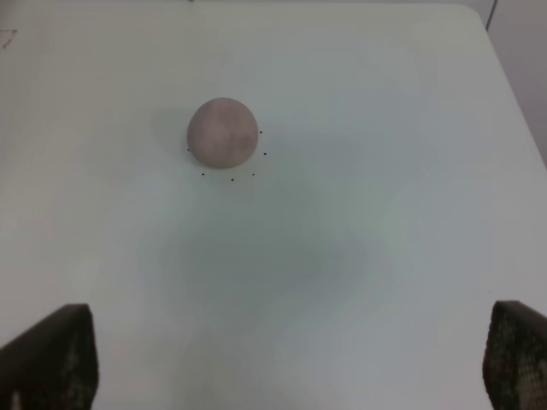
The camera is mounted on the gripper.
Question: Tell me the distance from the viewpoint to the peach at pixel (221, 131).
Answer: 463mm.

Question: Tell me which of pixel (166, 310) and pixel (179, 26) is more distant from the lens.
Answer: Pixel (179, 26).

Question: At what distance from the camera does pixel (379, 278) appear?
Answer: 422mm.

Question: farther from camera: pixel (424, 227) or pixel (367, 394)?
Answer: Pixel (424, 227).

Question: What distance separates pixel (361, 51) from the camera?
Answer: 626mm.

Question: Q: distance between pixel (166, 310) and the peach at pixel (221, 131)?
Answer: 164mm.

